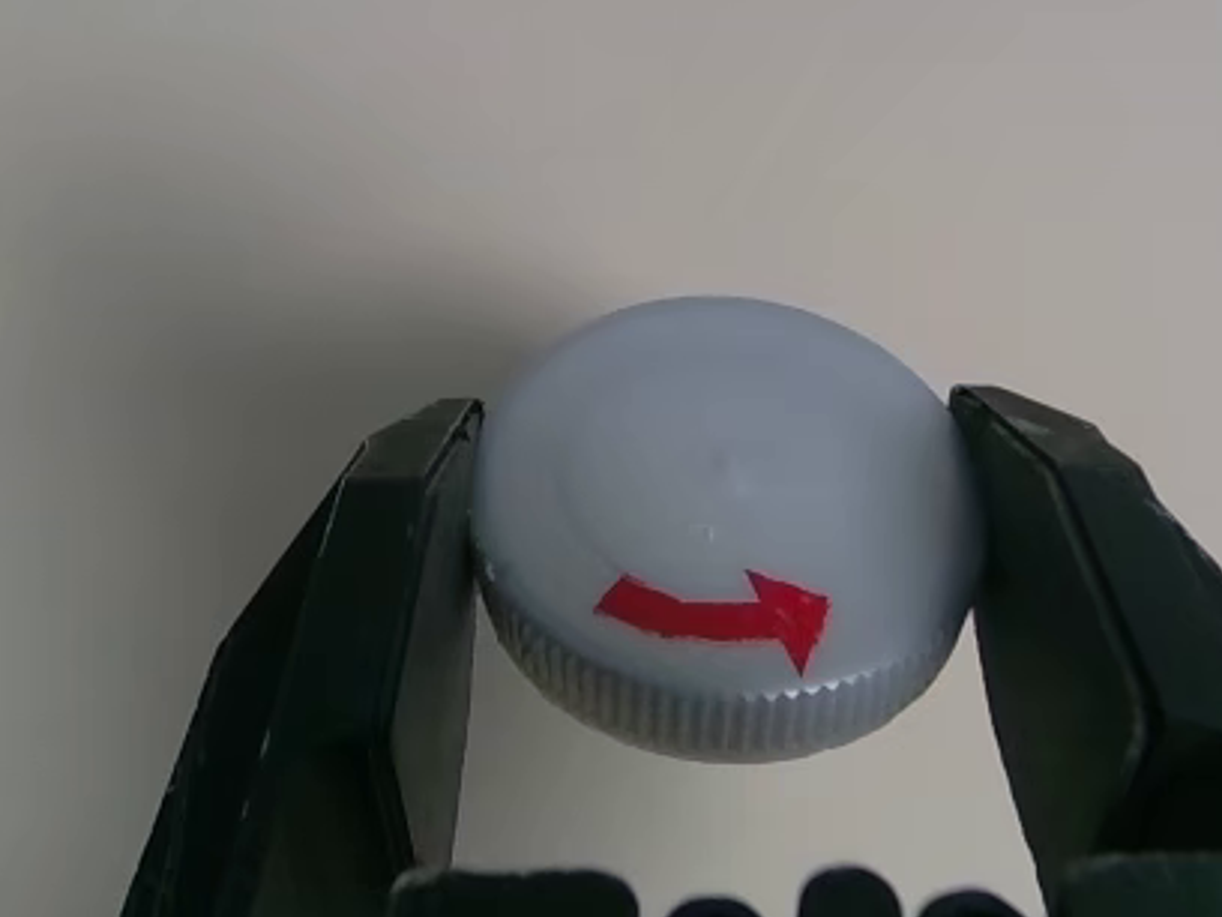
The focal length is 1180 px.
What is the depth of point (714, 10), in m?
0.276
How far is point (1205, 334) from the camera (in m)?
0.246
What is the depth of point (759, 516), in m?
0.110
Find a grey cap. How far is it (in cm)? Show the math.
Position in the image: (726, 528)
Opposite edges: (471, 530), (980, 530)
Size in pixels = 980 − 471 = 509 px
Actual size ≈ 5.0 cm
Depth = focal length × actual size / size in pixels = 1180 × 5.0 / 509 = 11.6 cm
